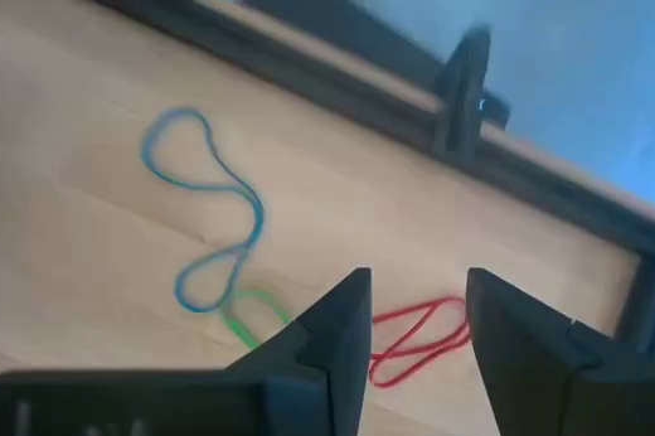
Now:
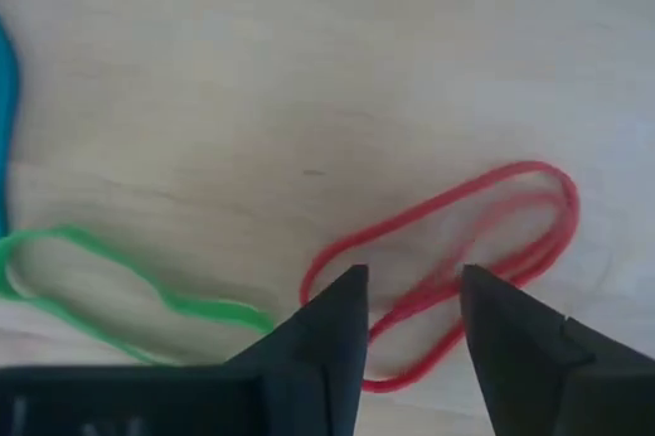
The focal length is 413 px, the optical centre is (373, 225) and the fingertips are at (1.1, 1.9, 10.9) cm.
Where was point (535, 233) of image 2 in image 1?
[452, 328]
